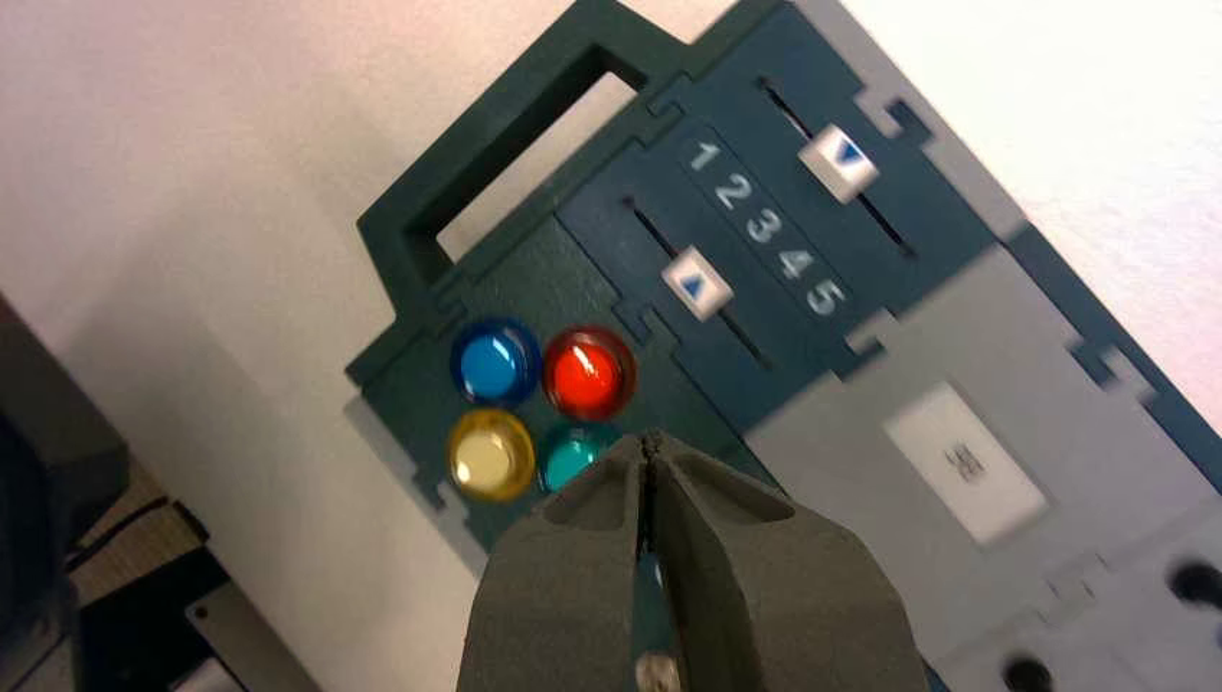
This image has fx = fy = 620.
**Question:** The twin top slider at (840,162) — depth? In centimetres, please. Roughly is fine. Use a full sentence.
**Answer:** Along the camera's viewing axis, the twin top slider at (840,162) is 18cm out.

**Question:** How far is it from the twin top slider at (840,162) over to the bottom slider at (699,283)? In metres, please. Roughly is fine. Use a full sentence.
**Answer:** The 3D distance between the twin top slider at (840,162) and the bottom slider at (699,283) comes to 0.05m.

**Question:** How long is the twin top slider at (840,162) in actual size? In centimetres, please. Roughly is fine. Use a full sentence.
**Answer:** At full length, the twin top slider at (840,162) measures close to 2cm.

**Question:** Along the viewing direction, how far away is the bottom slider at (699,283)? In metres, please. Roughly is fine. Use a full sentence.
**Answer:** The range from the camera to the bottom slider at (699,283) is 0.20m.

